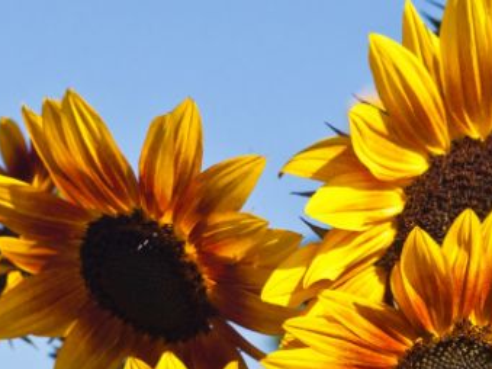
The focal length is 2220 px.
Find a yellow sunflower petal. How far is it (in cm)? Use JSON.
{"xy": [170, 159], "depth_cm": 68.5}
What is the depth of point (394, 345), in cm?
65.8
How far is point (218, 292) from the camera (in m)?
0.70
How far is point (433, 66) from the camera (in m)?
0.68
